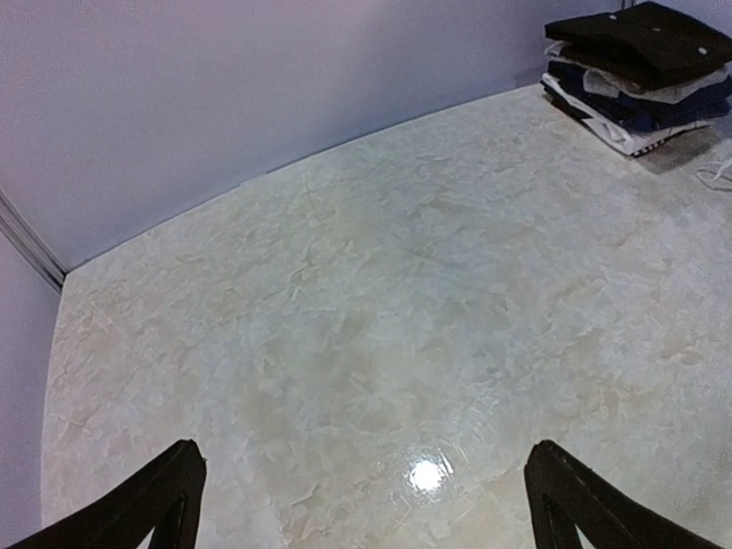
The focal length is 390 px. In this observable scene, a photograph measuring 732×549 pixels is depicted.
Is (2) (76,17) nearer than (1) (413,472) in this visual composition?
No

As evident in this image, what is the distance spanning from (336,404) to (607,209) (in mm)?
363

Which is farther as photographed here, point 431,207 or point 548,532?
point 431,207

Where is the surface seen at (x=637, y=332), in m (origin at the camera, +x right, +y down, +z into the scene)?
(0.247, 0.058, 0.288)

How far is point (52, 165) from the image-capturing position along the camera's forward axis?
0.424 metres

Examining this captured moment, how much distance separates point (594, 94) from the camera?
45.1 centimetres

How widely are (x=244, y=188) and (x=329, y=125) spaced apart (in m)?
0.160

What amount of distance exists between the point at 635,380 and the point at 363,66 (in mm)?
515

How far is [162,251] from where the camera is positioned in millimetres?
489

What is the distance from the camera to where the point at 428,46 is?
0.525 metres

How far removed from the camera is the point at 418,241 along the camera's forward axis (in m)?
0.410

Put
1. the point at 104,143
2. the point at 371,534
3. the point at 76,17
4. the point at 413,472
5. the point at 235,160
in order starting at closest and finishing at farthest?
the point at 371,534 → the point at 413,472 → the point at 76,17 → the point at 104,143 → the point at 235,160

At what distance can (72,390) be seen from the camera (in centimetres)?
36.0

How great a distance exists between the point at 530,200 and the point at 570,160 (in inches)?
4.31

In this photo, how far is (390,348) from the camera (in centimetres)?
33.4

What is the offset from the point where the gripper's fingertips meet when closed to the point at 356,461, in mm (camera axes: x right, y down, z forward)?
(-6, 95, 181)

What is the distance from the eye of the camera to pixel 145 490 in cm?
6.5

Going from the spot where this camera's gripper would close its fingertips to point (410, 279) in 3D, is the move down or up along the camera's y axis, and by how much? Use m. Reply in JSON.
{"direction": "up", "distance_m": 0.042}

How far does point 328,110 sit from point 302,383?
40.0 cm

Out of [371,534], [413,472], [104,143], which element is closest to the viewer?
[371,534]

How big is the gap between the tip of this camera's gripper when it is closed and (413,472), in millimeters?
198

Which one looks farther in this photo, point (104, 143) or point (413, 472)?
point (104, 143)

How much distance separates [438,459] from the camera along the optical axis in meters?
0.263

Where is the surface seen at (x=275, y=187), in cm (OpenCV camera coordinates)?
(-12.4, -11.4, 52.8)

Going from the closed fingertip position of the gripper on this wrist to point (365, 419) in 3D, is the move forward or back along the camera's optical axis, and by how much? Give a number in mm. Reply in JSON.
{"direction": "forward", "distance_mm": 203}

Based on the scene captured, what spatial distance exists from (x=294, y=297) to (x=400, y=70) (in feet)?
1.257

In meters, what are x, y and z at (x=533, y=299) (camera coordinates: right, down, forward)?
(0.157, 0.028, 0.336)
